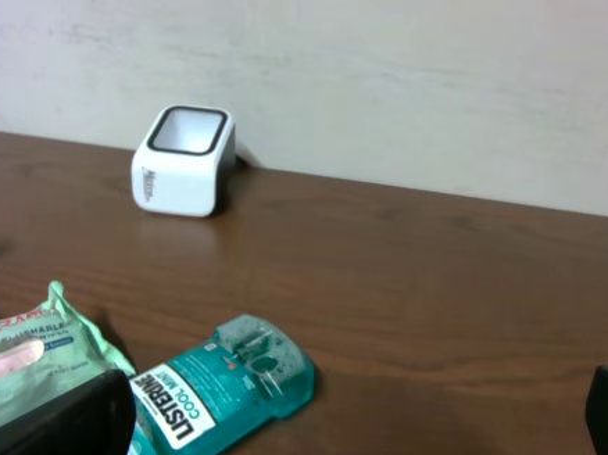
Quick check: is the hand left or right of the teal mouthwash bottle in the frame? Right.
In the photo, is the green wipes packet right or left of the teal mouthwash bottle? Left.
